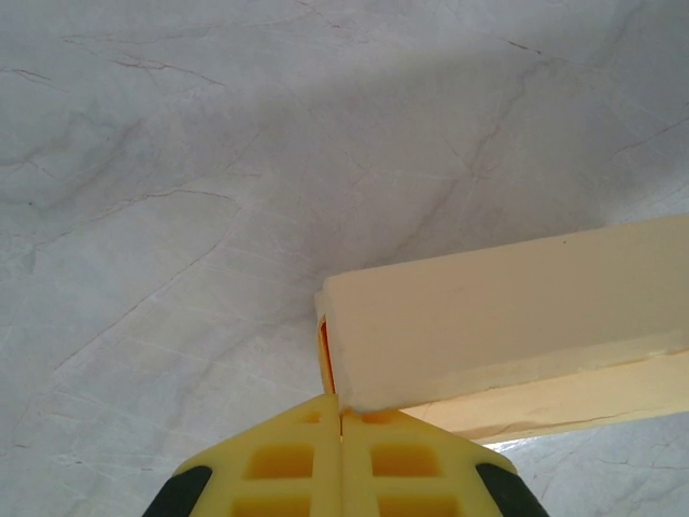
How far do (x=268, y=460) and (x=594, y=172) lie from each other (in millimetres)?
217

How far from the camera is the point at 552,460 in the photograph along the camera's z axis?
0.717 feet

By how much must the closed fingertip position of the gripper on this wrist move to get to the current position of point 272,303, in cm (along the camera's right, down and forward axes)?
(-3.3, -1.4, 11.4)

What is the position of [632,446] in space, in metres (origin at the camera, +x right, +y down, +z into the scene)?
(0.155, 0.099, 0.221)

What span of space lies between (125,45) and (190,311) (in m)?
0.130

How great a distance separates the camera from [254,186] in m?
0.204

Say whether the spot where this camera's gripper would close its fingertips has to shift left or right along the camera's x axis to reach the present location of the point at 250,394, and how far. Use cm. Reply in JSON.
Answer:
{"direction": "left", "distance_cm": 4.4}

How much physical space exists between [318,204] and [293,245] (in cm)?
2.3

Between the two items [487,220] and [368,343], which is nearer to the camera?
[368,343]

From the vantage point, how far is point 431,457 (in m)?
0.069

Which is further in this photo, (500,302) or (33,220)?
(33,220)

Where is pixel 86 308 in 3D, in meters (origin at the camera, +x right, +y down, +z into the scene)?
(-0.121, 0.023, 0.201)

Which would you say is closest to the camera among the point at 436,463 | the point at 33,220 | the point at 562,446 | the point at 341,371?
the point at 436,463

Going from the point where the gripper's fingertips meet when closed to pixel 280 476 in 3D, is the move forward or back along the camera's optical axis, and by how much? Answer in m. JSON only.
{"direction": "back", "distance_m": 0.020}

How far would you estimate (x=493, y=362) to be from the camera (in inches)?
3.44

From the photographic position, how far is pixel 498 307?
0.095 meters

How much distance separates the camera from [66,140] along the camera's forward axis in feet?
0.648

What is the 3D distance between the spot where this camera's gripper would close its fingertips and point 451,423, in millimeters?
33

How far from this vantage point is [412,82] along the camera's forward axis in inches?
8.14

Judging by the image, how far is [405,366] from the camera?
8.5 cm

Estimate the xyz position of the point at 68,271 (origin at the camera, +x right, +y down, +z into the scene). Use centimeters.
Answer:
(-12.9, 0.6, 20.0)

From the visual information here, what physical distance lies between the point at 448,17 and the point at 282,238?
13.6cm

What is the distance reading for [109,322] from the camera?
202 mm

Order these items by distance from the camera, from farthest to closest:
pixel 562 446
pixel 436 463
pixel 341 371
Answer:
pixel 562 446 → pixel 341 371 → pixel 436 463

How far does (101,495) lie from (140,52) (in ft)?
0.706

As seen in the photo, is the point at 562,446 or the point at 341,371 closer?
the point at 341,371

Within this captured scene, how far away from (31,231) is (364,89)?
17.2 centimetres
